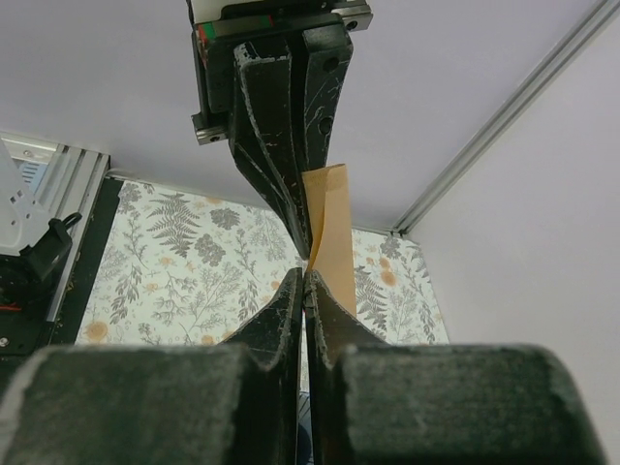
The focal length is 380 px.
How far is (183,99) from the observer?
0.686m

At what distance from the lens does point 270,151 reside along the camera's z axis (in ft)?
0.611

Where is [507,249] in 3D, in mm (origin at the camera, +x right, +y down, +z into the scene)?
(384, 30, 728)

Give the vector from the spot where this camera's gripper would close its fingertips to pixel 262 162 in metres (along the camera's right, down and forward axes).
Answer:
(-0.024, -0.058, 0.068)

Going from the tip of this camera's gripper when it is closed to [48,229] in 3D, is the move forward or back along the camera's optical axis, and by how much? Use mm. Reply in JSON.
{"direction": "forward", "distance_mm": 322}

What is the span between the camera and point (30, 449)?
29 mm

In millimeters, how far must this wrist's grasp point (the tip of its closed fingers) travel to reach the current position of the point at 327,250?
50

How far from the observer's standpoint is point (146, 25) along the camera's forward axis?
57.9 cm

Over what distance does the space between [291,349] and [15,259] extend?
495mm

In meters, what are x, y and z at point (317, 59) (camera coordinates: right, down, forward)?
(0.004, -0.073, 0.159)

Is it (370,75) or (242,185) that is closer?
(370,75)

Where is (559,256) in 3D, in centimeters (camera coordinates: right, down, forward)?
(42.2, 3.8, 63.2)

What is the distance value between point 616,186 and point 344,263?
58.5cm

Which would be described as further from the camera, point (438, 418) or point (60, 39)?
point (60, 39)

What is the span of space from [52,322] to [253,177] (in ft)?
1.608

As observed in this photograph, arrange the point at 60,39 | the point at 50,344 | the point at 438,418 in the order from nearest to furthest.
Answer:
the point at 438,418, the point at 50,344, the point at 60,39

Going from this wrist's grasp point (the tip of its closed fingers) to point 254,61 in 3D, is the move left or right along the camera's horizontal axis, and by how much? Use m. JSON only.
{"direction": "left", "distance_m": 0.019}

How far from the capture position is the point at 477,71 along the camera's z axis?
695 millimetres

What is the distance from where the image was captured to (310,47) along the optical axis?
15.5cm

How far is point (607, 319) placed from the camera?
1.812ft

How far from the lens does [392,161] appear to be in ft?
2.794

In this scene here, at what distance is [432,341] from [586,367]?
0.933ft

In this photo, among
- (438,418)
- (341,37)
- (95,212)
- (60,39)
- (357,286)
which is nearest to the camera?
(438,418)

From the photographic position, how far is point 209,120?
0.721ft

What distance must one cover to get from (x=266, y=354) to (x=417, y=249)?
0.944 m

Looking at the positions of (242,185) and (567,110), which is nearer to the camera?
(567,110)

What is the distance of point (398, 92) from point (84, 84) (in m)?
0.558
